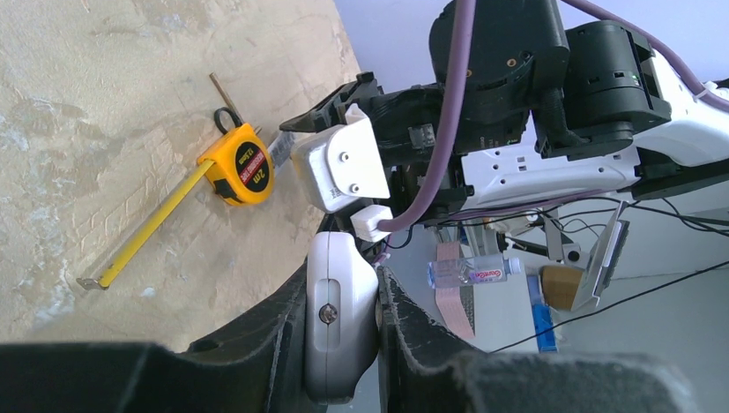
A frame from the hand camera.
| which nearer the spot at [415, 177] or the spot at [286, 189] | spot at [286, 189] |
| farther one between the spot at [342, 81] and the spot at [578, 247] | spot at [578, 247] |
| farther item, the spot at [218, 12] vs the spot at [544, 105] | spot at [218, 12] |
